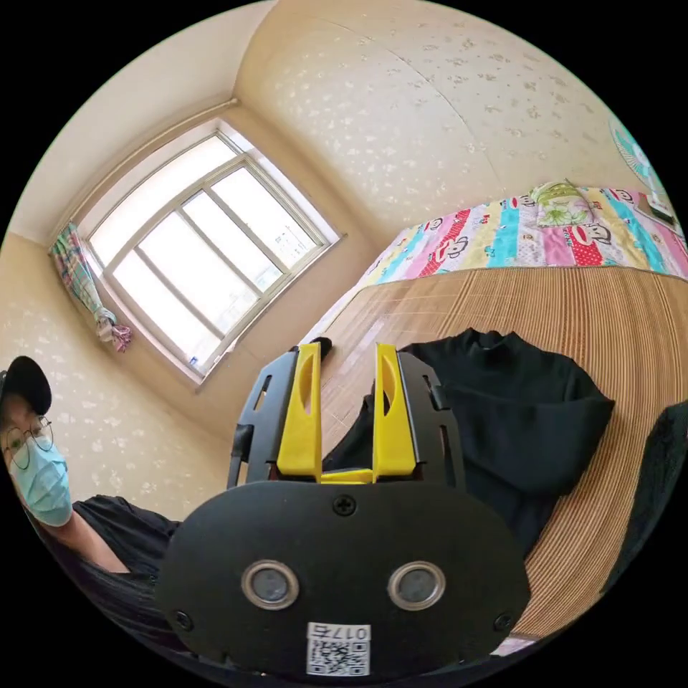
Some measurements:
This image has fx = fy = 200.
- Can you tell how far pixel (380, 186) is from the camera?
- Around 4.6 feet.
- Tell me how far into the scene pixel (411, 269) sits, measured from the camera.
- Around 3.4 feet.
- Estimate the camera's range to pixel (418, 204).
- Around 4.4 feet.
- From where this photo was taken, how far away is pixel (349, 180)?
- Around 5.0 feet.
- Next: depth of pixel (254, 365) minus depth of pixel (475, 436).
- Around 4.4 feet.
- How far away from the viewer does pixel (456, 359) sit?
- Around 1.5 feet.
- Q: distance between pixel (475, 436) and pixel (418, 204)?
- Around 5.7 feet.
